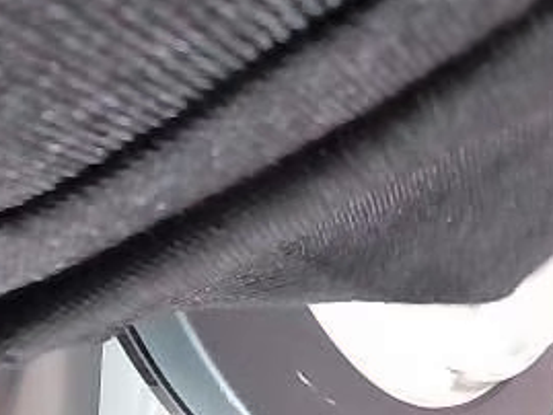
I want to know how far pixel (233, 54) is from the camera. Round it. 6 cm
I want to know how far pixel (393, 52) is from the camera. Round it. 7 cm
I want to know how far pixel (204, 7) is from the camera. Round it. 6 cm
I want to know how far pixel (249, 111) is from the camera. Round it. 7 cm
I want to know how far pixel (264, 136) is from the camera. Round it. 7 cm
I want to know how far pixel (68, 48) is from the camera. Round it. 6 cm
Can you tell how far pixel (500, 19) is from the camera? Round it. 7 cm
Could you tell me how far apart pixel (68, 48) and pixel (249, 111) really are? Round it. 2 cm
